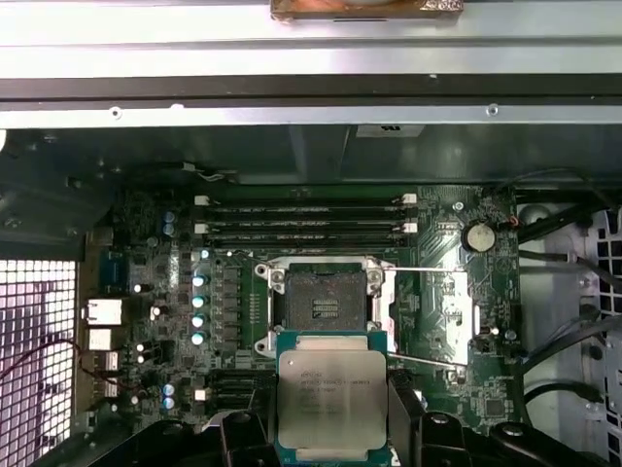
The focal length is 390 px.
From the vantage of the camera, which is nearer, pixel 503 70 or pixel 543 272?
pixel 503 70

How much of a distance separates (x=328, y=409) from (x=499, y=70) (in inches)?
5.59

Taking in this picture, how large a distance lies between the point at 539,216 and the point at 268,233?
21.2 cm

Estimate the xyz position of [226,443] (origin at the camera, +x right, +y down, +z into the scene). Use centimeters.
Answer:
(-2.1, 5.1, 9.6)

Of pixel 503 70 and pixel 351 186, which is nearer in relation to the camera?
pixel 503 70

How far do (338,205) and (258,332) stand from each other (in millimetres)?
109

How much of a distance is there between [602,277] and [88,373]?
0.368 meters

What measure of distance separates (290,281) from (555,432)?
0.754ft

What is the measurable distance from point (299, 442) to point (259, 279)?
14.7 centimetres

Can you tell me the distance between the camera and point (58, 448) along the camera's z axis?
23.1 centimetres

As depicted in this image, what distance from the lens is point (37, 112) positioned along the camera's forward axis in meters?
0.141

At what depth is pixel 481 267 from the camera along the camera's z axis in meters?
0.283

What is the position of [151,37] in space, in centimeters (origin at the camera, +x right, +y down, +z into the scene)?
(-5.8, -7.3, 14.0)

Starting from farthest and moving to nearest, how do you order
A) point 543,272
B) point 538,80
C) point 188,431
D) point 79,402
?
point 543,272, point 79,402, point 538,80, point 188,431

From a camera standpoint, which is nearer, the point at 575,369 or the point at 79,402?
the point at 79,402

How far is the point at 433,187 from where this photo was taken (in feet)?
0.943

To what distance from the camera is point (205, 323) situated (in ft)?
0.924

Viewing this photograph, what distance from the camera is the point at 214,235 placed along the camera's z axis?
28.3cm

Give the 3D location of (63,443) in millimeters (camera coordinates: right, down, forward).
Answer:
(-152, 127, 236)

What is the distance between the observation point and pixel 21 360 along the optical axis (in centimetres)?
20.3

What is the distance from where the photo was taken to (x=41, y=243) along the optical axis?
214 mm

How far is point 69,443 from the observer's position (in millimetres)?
240

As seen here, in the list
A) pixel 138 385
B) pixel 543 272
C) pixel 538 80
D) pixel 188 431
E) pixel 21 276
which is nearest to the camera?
pixel 188 431
